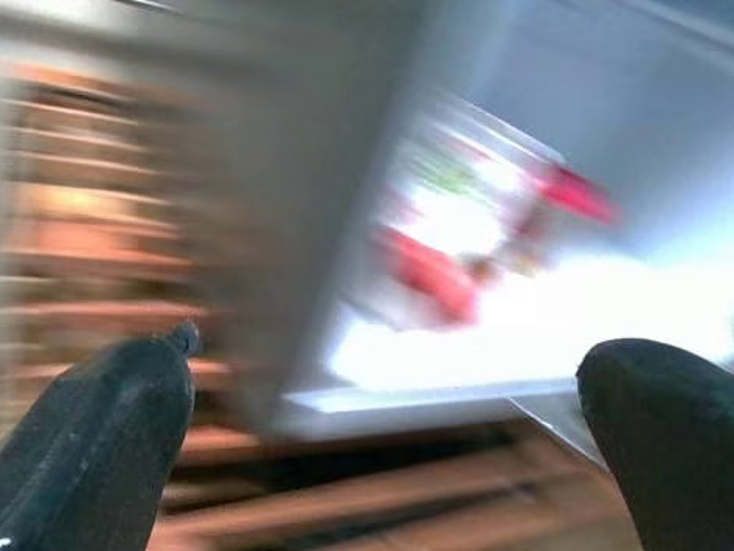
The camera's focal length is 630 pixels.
More than 0.1 m between the camera and the point at [155, 399]? True or false? False.
distance from camera to the point at [155, 362], in m? Around 0.084 m.
Give me the range from the camera to the point at [100, 180]. Give it in m. Around 0.450 m.
At what distance from the camera does the point at [242, 530] appear, in m? Around 0.272 m.
Based on this photo, what's the distance between the point at [154, 182] and the point at [100, 180], in m? Around 0.050 m.
Does the camera see the point at [154, 182] at a greater distance than the point at [159, 318]? True or false? True.
The point at [10, 458] — depth, in m? Around 0.061 m.
